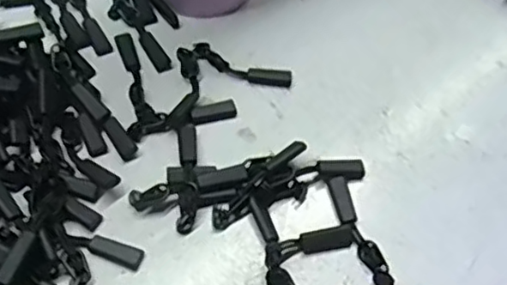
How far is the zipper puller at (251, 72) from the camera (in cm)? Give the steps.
Opposite edges: (192, 50), (292, 83)
Real size: about 5.6 cm
Size in the image = sqrt((292 - 192)^2 + (83 - 50)^2) = 105 px
Focal length: about 630 px
Distance = focal length * real size / size in the image = 630 * 5.6 / 105 = 33.6 cm
